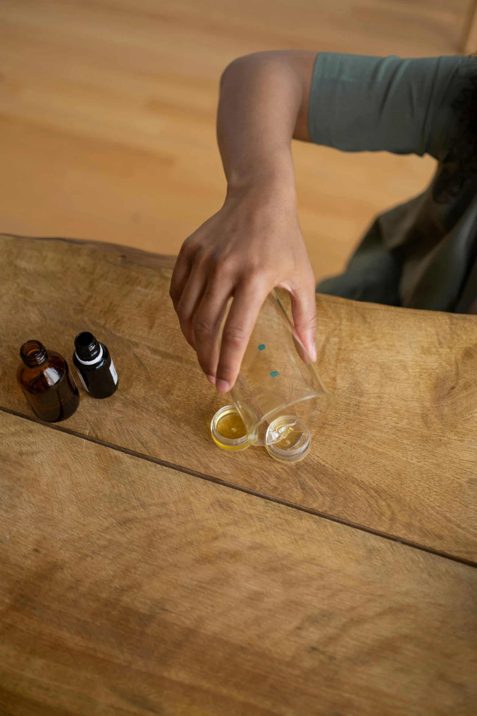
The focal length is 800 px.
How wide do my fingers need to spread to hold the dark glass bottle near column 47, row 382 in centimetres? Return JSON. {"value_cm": 3.8}
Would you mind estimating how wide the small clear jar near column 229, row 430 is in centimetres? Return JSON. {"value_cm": 3.4}
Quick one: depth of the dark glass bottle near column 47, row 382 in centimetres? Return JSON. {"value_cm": 60.0}
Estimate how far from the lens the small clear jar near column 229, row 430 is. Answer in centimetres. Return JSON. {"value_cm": 61.4}
